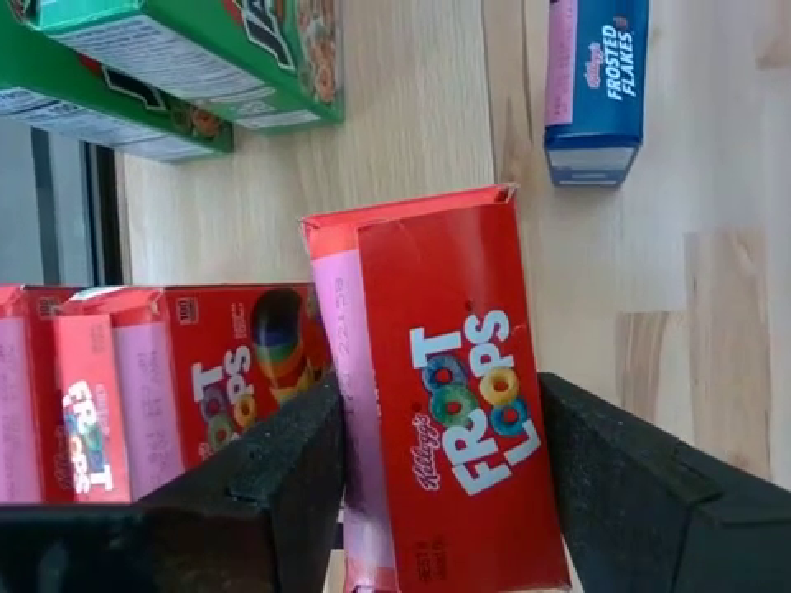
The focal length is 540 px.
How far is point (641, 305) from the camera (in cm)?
33.9
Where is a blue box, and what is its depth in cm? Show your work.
Position in the image: (599, 27)
Endpoints: (547, 90), (643, 95)
Span in pixels = sqrt((643 - 547)^2 + (95 - 90)^2) = 96 px
Physical span: about 4.0 cm
Depth = focal length * physical span / span in pixels = 540 * 4.0 / 96 = 22.5 cm
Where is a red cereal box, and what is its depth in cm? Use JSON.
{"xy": [416, 261], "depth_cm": 9.1}
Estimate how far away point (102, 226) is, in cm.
45.6
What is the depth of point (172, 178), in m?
0.27
